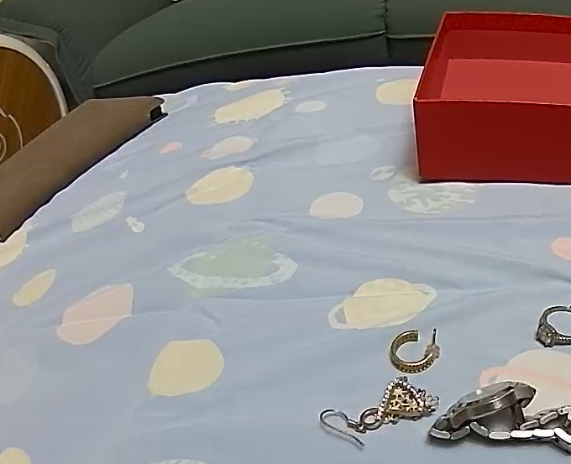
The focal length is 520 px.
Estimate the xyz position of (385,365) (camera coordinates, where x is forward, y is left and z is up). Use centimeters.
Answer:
(18.4, -3.6, -4.9)

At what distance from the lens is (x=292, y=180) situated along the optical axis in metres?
0.32

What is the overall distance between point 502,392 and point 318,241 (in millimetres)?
131

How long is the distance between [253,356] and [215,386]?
0.064 feet

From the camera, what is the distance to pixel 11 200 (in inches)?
16.26

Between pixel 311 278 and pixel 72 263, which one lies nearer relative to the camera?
pixel 311 278

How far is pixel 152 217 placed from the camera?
0.33 meters

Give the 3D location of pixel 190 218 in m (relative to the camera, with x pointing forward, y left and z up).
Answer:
(0.310, 0.057, 0.010)

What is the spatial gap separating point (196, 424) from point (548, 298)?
148mm

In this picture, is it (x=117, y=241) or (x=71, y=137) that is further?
(x=71, y=137)

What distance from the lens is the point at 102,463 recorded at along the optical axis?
0.594 feet

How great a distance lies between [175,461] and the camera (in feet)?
0.57

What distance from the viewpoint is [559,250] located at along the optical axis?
212 mm

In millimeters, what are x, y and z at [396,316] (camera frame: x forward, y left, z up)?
(203, -44, -34)

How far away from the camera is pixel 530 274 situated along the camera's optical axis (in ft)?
0.67

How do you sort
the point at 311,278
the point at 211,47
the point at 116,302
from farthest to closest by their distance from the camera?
the point at 211,47, the point at 116,302, the point at 311,278

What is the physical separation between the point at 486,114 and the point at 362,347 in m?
0.14

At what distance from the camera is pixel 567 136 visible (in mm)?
235

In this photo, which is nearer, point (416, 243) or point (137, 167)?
point (416, 243)

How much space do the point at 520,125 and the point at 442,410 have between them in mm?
155

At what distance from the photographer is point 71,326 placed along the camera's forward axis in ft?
0.85

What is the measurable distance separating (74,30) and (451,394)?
4.202 feet

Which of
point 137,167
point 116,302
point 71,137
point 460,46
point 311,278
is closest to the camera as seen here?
point 311,278
